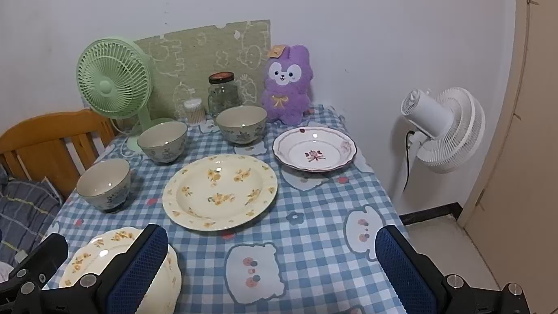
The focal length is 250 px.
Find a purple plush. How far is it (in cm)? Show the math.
Location: (287, 75)
Edge pixels: (264, 81), (309, 86)
Span in the image = sqrt((309 - 264)^2 + (86 - 81)^2) = 45 px
Real span ≈ 12.1 cm
Depth = focal length * real span / span in the image = 250 * 12.1 / 45 = 67.2 cm
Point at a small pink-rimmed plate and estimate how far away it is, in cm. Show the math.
Location: (310, 149)
Edge pixels: (273, 149), (356, 149)
Span in the image = 356 - 273 = 83 px
Real span ≈ 17.7 cm
Depth = focal length * real span / span in the image = 250 * 17.7 / 83 = 53.3 cm
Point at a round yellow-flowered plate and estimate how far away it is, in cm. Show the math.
Location: (217, 192)
Edge pixels: (163, 202), (277, 181)
Span in the image = sqrt((277 - 163)^2 + (202 - 181)^2) = 116 px
Real span ≈ 20.3 cm
Depth = focal length * real span / span in the image = 250 * 20.3 / 116 = 43.8 cm
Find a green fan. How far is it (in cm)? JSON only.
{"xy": [113, 73], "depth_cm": 46.0}
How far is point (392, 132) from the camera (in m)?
0.86
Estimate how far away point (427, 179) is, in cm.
102.8
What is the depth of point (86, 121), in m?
0.71
